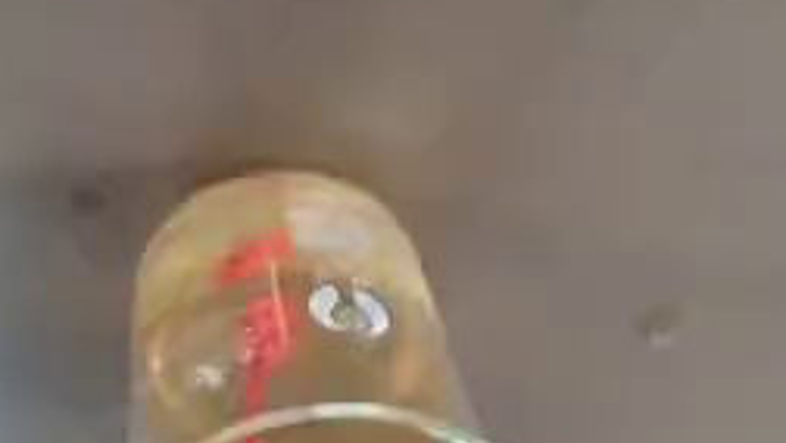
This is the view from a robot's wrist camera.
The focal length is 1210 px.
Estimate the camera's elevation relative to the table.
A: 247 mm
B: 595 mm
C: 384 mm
A
